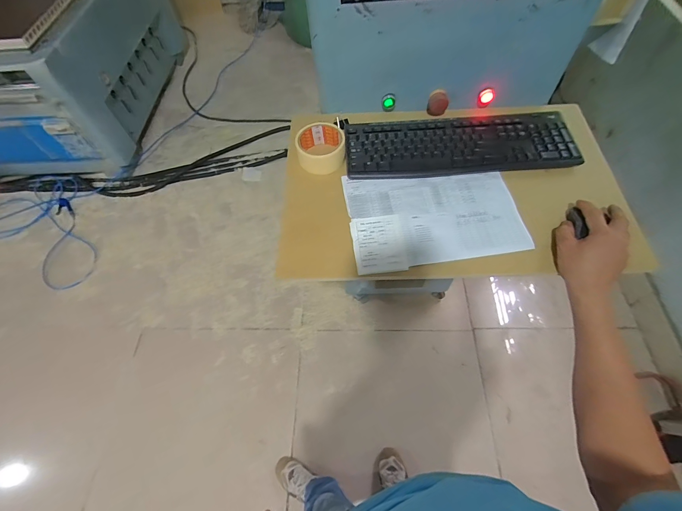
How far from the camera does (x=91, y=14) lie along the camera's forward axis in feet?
5.742

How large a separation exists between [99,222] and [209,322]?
1.042 m

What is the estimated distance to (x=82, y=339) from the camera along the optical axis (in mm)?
1599

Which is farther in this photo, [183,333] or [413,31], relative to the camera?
[183,333]

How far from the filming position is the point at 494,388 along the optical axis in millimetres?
1387

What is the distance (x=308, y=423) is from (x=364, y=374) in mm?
305

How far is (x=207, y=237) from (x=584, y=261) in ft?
5.871

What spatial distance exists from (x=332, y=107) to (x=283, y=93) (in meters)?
2.201

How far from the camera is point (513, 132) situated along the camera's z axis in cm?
63.2

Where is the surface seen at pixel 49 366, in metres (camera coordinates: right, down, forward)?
(-1.369, 0.520, 1.548)

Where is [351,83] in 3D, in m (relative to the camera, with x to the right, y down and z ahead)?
(0.020, -0.337, 0.644)

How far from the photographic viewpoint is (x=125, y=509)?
127.1cm

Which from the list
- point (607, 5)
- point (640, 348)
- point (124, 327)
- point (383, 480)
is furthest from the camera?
point (124, 327)

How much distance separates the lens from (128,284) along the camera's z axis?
5.676 feet

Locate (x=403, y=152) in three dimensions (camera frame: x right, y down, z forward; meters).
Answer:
(0.118, -0.194, 0.625)

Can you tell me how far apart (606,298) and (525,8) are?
486mm

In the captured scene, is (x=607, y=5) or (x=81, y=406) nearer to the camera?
(x=607, y=5)

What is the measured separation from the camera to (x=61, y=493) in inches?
51.17

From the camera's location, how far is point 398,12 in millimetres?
552

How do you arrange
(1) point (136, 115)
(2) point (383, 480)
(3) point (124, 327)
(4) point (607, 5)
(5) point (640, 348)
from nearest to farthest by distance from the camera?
(4) point (607, 5), (2) point (383, 480), (5) point (640, 348), (3) point (124, 327), (1) point (136, 115)

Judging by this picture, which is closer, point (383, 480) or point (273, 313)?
point (383, 480)

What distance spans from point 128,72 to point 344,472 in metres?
2.600

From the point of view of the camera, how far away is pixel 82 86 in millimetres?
1756
